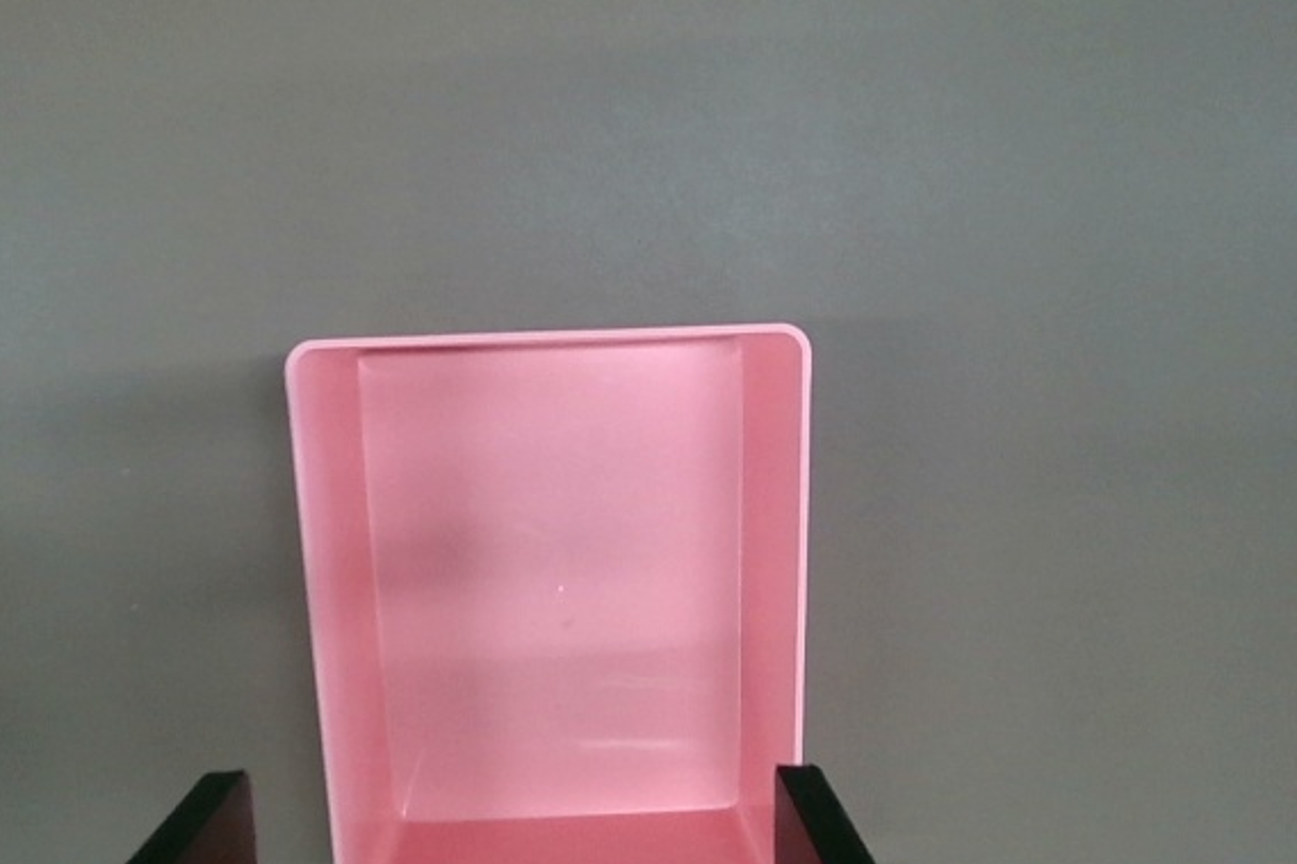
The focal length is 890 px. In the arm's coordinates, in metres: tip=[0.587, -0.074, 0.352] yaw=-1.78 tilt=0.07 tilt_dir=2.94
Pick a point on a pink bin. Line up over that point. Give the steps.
Pink bin: pixel (555, 520)
Where the gripper would land: (547, 452)
Error right in the picture ≈ 0.003 m
Error up in the picture ≈ -0.040 m
Picture right, in the arm's axes = (cos(yaw), sin(yaw)) = (cos(-1.78), sin(-1.78)) = (-0.208, -0.978)
Picture up, in the arm's axes = (-sin(yaw), cos(yaw)) = (0.978, -0.208)
Move = error right × picture right + error up × picture up = 0.003 × (-0.208, -0.978) + (-0.040) × (0.978, -0.208) = (-0.040, 0.005) m
Goal = tip + move = (0.587, -0.074) + (-0.040, 0.005) = (0.547, -0.069) m
Length of the move = √((-0.040)² + 0.005²) = 0.040 m
Lined up already (within 0.02 m)? 0.040 ≥ 0.02, so no
